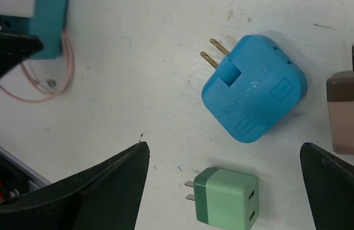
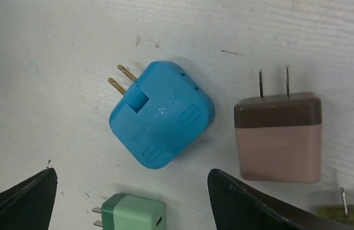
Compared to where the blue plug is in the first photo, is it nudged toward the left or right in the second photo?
Left

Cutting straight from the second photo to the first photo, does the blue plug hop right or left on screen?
Right

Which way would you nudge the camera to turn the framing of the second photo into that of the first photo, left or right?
Left

